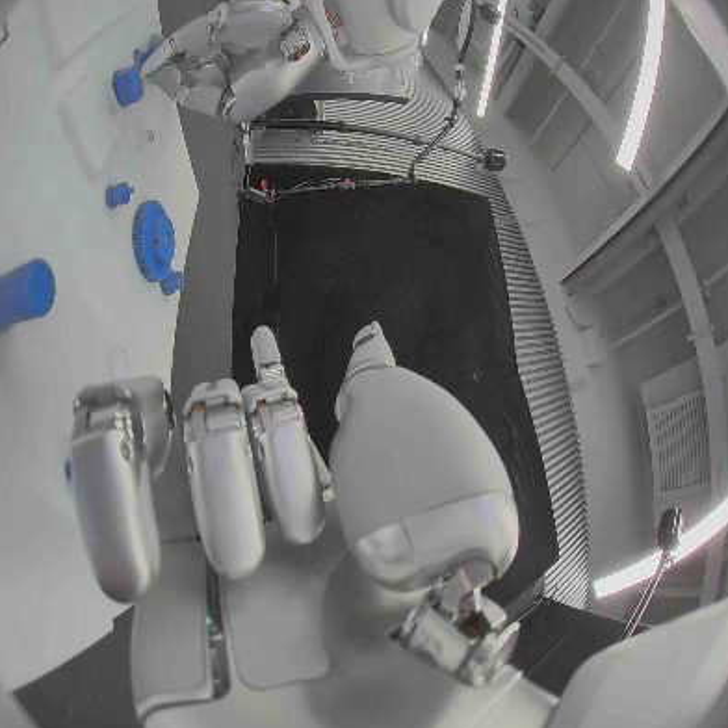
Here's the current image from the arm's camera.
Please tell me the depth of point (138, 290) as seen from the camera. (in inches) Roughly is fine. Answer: Roughly 6 in from the viewpoint.
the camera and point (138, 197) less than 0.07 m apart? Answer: no
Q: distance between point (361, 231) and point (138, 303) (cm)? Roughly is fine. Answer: I'd say 93 cm.
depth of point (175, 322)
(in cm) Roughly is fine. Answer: I'd estimate 23 cm.
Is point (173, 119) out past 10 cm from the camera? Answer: yes
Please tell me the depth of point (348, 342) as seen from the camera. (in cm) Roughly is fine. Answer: About 89 cm.
